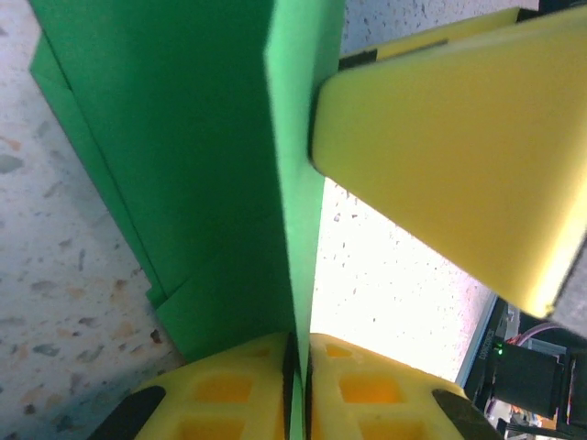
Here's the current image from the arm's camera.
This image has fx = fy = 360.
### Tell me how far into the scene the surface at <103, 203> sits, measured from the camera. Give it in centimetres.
6.3 cm

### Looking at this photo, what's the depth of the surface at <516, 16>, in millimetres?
91 mm

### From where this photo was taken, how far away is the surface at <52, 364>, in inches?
2.4 in

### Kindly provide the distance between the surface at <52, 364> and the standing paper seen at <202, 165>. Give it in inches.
1.7 in

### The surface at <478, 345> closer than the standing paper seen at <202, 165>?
no

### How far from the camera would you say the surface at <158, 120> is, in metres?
0.065 m

